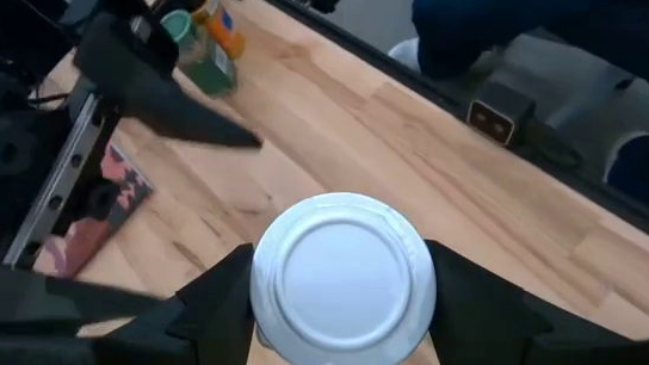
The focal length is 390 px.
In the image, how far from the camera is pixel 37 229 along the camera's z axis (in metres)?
0.149

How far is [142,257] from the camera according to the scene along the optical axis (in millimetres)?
445

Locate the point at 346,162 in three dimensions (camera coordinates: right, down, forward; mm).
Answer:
(23, -21, 413)

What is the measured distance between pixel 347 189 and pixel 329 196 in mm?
305

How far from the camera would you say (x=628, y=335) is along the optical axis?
29.7cm

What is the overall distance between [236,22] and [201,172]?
0.222m

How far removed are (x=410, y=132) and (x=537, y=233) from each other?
149mm

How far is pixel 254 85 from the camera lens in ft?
1.591

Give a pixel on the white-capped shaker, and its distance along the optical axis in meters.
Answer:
[341,285], 0.088 meters

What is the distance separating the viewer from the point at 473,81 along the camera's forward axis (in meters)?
1.191

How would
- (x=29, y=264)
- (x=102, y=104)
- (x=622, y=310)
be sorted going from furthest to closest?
(x=622, y=310), (x=102, y=104), (x=29, y=264)

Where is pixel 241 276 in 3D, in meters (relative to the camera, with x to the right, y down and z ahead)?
(-0.018, 0.020, 0.082)

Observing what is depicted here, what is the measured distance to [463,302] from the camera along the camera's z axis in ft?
0.259

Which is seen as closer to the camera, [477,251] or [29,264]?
[29,264]

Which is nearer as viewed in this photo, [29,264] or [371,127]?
[29,264]

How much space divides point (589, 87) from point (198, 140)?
1139 millimetres

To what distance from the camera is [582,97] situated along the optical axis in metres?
1.016

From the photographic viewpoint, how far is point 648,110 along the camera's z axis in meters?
1.014
